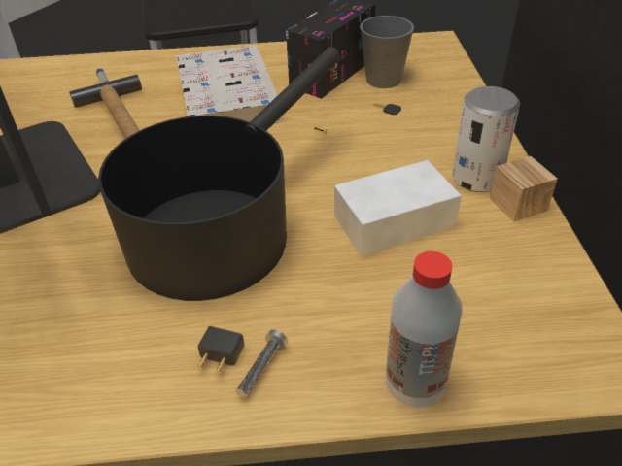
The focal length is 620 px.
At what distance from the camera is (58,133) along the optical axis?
0.921 metres

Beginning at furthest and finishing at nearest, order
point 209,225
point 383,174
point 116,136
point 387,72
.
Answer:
point 387,72, point 116,136, point 383,174, point 209,225

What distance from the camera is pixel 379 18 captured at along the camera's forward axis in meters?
1.003

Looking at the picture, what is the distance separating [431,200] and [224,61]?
48.3 cm

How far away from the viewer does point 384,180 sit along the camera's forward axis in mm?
750

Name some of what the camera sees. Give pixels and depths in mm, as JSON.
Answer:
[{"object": "charger", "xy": [220, 347], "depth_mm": 607}, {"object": "bolt", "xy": [262, 360], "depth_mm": 599}, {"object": "hammer", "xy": [111, 100], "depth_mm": 959}, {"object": "can", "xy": [484, 136], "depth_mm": 746}]

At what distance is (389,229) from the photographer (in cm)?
71.4

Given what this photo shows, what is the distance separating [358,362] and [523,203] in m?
0.297

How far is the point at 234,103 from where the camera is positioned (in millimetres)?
924

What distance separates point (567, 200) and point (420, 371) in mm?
610

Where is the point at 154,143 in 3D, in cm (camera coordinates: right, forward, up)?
(-18.9, 74.6, 10.8)

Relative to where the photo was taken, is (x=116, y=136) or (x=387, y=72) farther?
(x=387, y=72)

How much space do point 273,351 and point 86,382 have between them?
18.5 centimetres

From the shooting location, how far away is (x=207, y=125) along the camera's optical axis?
0.754 meters

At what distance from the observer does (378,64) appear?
0.981m

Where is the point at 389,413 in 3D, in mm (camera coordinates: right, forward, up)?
(72, 572, -167)

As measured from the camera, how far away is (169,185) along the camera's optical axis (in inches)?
31.21

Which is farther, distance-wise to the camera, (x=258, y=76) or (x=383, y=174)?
(x=258, y=76)
